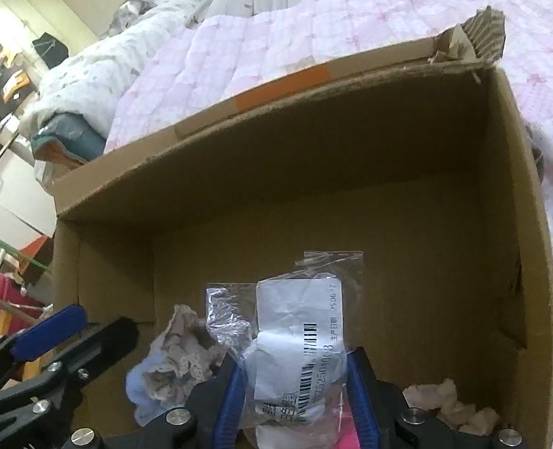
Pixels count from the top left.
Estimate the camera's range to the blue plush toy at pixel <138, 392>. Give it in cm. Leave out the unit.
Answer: 19
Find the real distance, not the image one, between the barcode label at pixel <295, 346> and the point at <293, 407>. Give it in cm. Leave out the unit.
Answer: 2
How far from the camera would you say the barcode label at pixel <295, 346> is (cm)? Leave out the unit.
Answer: 10
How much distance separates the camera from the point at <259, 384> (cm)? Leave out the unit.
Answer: 10
